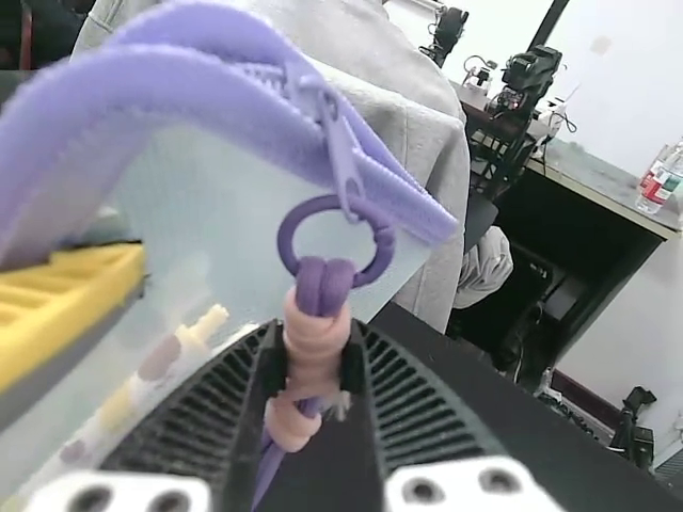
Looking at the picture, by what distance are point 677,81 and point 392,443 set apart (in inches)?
68.70

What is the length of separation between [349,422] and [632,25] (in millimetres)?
1660

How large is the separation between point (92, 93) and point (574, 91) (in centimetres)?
178.8

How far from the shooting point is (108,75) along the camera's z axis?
0.253ft

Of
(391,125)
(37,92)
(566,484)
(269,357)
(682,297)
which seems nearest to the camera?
(37,92)

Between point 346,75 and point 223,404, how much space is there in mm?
480

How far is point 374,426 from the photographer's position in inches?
3.64

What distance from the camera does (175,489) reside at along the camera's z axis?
0.073m

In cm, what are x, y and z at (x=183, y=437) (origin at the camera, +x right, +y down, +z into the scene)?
(-2.7, 3.4, 8.7)

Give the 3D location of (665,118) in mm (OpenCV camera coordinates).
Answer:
(989, -392, 1455)

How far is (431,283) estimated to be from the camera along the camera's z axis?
1.853 ft

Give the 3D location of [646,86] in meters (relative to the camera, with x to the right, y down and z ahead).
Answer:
(0.941, -0.493, 1.471)

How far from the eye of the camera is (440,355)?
37.3 cm

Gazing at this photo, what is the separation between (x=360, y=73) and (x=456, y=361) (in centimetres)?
32.5

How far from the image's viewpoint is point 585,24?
1.534 metres

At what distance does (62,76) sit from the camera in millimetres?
74

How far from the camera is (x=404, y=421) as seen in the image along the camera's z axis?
9.2cm

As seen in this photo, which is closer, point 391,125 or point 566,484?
point 566,484

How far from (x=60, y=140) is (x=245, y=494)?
6.9 cm

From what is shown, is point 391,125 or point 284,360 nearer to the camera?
point 284,360

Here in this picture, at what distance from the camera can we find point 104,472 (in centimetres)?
7.7

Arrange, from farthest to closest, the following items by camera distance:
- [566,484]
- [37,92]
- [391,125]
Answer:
[391,125] → [566,484] → [37,92]
